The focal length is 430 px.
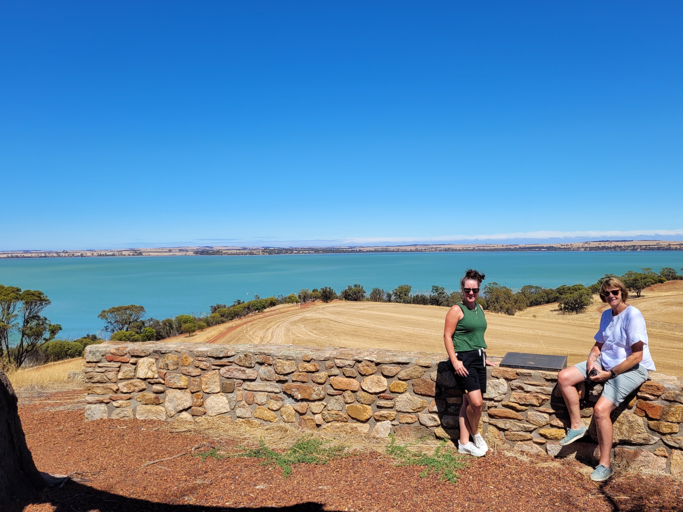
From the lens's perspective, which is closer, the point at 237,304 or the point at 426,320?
the point at 426,320

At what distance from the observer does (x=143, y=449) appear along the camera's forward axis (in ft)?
15.7

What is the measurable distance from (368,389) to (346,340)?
31.9 ft

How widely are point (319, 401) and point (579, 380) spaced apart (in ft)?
9.40

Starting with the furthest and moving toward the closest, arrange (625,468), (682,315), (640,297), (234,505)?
(640,297) > (682,315) > (625,468) > (234,505)

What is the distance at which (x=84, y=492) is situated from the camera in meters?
3.61

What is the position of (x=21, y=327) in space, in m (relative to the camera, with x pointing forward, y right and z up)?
(16.15, -12.02, -2.71)

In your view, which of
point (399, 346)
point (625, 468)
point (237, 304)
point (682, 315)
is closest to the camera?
point (625, 468)

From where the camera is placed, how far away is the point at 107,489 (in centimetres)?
368

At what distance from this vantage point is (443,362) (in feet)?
15.5

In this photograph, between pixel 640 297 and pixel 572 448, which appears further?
pixel 640 297

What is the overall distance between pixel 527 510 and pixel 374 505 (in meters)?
1.17

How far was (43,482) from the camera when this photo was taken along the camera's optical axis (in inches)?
146

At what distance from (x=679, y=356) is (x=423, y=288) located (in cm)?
4261

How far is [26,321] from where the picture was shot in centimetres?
1626

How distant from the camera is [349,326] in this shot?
1697 cm

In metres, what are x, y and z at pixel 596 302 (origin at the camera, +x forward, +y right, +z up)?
(20.90, 12.41, -2.28)

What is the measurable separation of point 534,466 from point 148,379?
4764mm

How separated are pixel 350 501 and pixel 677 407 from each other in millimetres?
3048

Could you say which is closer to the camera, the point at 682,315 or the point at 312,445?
the point at 312,445

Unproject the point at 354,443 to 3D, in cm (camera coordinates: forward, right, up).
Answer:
(481, 15, -212)

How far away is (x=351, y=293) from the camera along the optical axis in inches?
1133

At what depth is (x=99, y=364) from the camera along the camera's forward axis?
5864 millimetres
